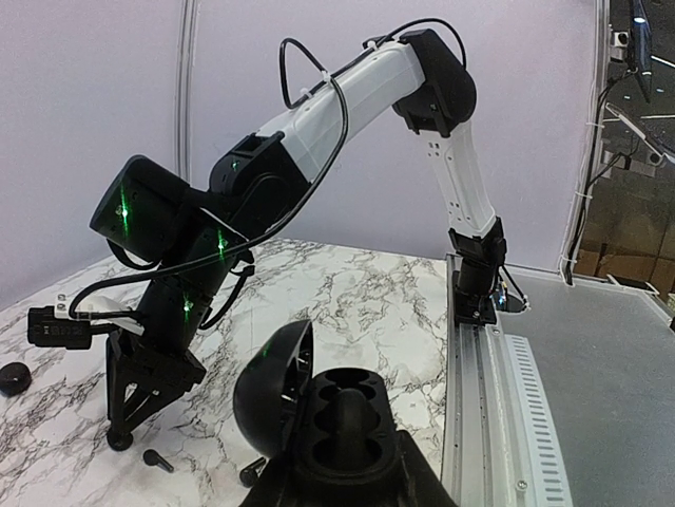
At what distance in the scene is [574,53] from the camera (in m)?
0.576

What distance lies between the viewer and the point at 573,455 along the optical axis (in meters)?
0.276

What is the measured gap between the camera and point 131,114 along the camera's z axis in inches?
27.44

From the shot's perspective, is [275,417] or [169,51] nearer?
[275,417]

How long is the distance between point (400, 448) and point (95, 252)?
2.705ft

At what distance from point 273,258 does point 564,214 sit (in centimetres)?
65.8

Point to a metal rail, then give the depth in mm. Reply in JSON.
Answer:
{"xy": [496, 380], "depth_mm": 397}

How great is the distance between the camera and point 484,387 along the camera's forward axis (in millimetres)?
387

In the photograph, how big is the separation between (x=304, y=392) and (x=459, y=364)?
388 mm

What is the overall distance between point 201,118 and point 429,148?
705mm

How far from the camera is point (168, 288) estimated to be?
0.852 feet

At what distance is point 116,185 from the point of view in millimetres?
218

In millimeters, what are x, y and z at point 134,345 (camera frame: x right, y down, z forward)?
(-159, 65, 233)

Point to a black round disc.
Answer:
[13, 377]

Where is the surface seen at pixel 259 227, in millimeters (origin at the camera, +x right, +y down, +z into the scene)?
(-67, -26, 277)

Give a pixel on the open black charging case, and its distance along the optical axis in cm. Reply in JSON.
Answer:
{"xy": [343, 417], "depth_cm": 7.7}

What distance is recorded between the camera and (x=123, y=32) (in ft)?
1.947

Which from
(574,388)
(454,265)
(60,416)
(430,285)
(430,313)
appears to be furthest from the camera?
(454,265)

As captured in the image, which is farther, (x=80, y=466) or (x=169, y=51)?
(x=169, y=51)

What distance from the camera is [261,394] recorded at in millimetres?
66
